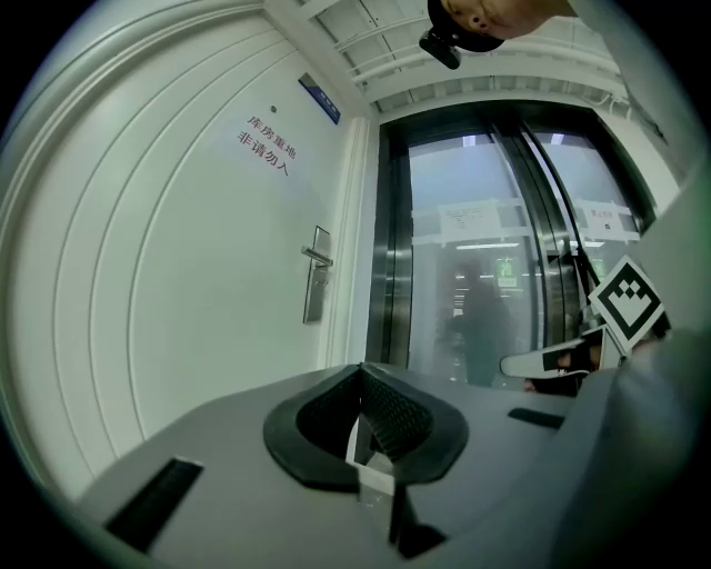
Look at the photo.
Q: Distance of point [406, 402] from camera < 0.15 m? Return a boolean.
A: True
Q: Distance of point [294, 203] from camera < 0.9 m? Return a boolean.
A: True
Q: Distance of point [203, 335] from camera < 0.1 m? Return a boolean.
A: False
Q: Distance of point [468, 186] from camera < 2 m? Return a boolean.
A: True
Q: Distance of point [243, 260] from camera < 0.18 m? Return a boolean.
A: False
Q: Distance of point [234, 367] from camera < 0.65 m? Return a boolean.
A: True
